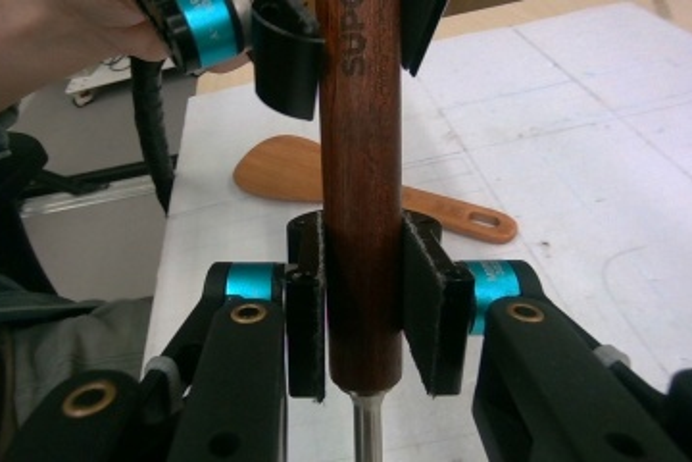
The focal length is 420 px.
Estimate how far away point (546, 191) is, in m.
0.29
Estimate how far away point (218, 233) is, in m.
0.32
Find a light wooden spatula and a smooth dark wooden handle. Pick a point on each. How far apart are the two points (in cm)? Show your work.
Light wooden spatula: at (275, 174), depth ≈ 34.4 cm
Smooth dark wooden handle: at (360, 116), depth ≈ 8.4 cm
Offset in the image plane ≈ 4.9 cm
Depth offset = 34.4 - 8.4 = 26.0 cm
Distance = √(offset in the image plane² + depth offset²) = √(4.9² + 26.0²) = 26.5 cm
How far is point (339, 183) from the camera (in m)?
0.09
